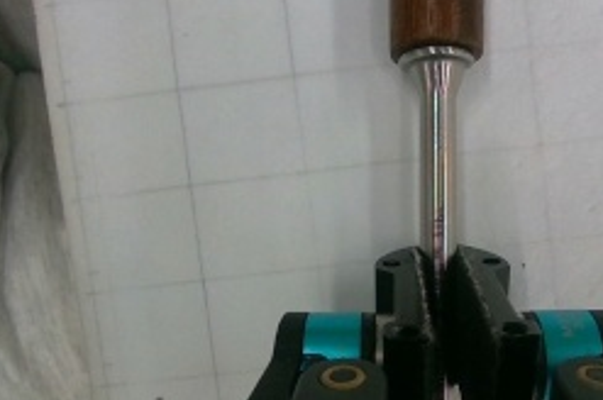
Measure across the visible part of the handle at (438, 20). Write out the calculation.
True span ≈ 1.5 cm
Edge pixels: (391, 20), (482, 20)
Apparent span = 482 - 391 = 91 px
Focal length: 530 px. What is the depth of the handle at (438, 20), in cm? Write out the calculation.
Depth = focal length × true span / apparent span = 530 × 1.5 / 91 = 8.7 cm
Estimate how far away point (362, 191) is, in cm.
10.8
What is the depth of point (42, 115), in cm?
18.8
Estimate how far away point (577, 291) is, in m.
0.109
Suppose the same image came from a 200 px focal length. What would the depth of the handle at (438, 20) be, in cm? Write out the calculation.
Depth = focal length × true span / apparent span = 200 × 1.5 / 91 = 3.3 cm
